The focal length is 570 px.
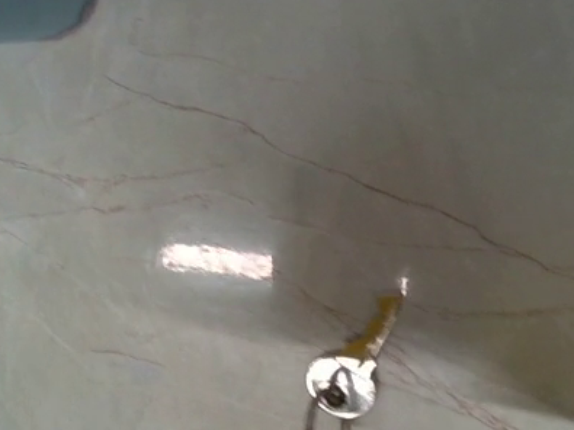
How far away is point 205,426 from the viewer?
12.7cm

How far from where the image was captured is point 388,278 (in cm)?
10.1

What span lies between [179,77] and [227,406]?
0.069 metres

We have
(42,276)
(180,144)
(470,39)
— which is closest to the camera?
(470,39)

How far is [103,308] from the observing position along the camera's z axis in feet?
0.410

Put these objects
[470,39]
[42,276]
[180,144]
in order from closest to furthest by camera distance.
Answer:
1. [470,39]
2. [180,144]
3. [42,276]

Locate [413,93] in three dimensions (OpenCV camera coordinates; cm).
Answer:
(2.0, -1.9, 9.0)

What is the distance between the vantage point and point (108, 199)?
0.115m

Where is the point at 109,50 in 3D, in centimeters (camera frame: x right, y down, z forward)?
(-3.1, -2.9, 10.5)

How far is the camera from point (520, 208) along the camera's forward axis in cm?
9.0

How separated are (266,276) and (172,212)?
0.022m

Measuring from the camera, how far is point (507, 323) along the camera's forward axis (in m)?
0.096

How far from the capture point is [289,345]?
4.41 inches

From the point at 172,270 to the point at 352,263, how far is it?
0.038 m

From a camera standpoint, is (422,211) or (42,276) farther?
(42,276)

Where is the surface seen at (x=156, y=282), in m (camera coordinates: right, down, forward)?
(-0.027, 0.014, 0.118)

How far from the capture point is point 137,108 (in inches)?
4.19

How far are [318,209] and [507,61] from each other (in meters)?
0.038

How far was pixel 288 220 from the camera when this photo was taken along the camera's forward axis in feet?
0.340

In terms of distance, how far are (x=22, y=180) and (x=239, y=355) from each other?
0.057 m

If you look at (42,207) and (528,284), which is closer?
(528,284)

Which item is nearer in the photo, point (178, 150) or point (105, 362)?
point (178, 150)
